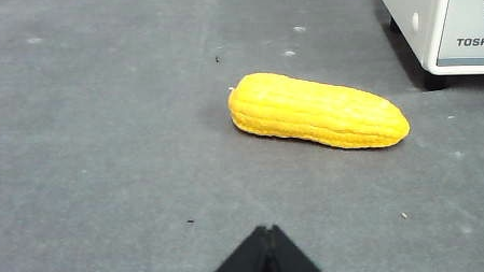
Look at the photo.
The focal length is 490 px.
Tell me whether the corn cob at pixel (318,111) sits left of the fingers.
no
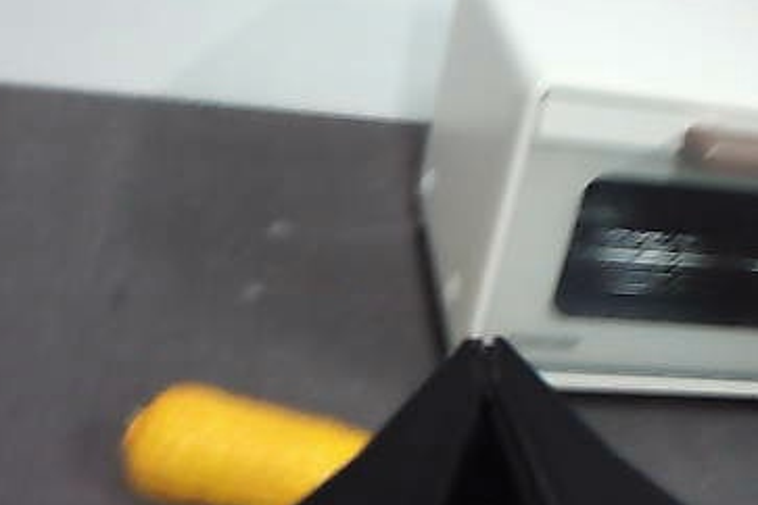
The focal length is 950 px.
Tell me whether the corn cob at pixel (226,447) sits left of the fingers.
yes
